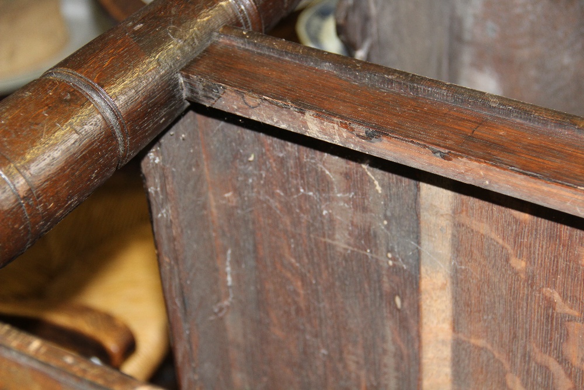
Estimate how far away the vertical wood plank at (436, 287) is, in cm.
86.3
